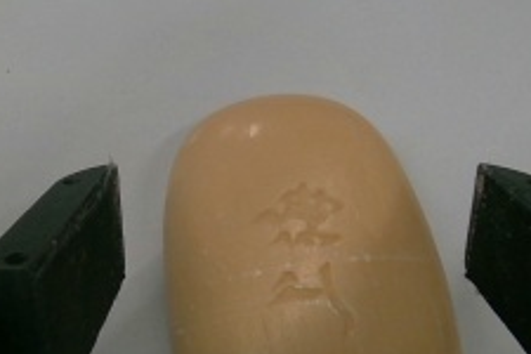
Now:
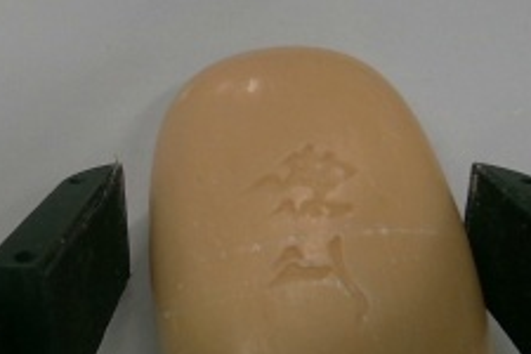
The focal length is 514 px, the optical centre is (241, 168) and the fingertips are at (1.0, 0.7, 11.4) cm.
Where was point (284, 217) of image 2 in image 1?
[282, 246]
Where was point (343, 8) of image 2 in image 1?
[334, 56]
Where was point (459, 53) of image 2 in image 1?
[437, 97]
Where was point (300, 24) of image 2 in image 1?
[295, 71]
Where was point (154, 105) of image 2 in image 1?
[164, 145]
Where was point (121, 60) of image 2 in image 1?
[133, 102]
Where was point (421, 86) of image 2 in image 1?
[402, 127]
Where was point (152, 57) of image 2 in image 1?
[160, 100]
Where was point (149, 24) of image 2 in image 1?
[157, 69]
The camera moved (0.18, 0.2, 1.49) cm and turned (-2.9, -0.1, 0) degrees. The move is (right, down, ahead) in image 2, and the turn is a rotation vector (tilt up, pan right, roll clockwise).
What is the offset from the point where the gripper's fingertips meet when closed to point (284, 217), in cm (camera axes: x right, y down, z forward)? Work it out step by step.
Same point in image 1: (282, 246)
Lens distortion: small
With the camera's turn undone = (282, 246) rotated by (2.9, 0.1, 0) degrees = (283, 220)
Parallax in y = 220 - 217 = 3 px, too small to triangulate
Depth by eye ≈ 8.9 cm
Right of the camera = (x - centre x) × depth / focal length = (284 - 241) × 8.9 / 514 = 0.7 cm
Down from the camera = (y - centre y) × depth / focal length = (217 - 168) × 8.9 / 514 = 0.8 cm
Offset = (right, down, depth) - fingertips = (0.7, 0.8, 8.9) - (1.0, 0.7, 11.4) = (-0.3, 0.1, -2.5) cm
Between the fingers? yes
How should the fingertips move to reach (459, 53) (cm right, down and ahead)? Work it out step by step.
Same point in image 1: (437, 97)
Lens distortion: small, but the shift is too small to rely on once the turn is undone
Depth by eye ≈ 13.5 cm
Right of the camera = (x - centre x) × depth / focal length = (459 - 241) × 13.5 / 514 = 5.7 cm
Down from the camera = (y - centre y) × depth / focal length = (53 - 168) × 13.5 / 514 = -3.0 cm
Offset = (right, down, depth) - fingertips = (5.7, -3.0, 13.5) - (1.0, 0.7, 11.4) = (4.7, -3.7, 2.1) cm
Between the fingers? no
